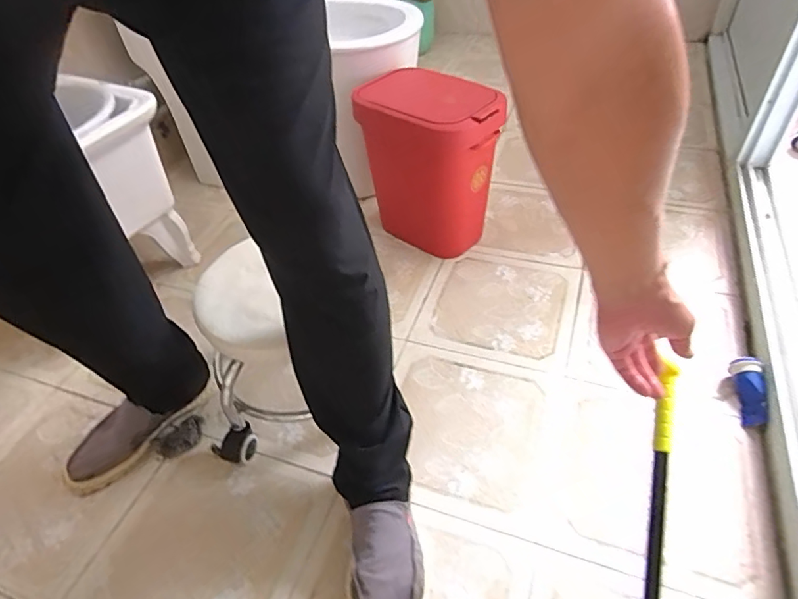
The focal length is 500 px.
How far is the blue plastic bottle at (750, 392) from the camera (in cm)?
82.7
